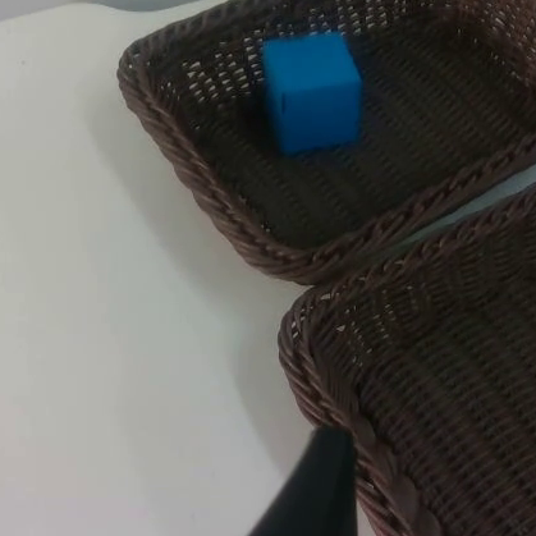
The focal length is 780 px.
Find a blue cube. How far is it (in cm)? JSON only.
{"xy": [312, 91], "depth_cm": 46.2}
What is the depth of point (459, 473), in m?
0.408
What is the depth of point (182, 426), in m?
0.422
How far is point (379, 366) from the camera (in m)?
0.435
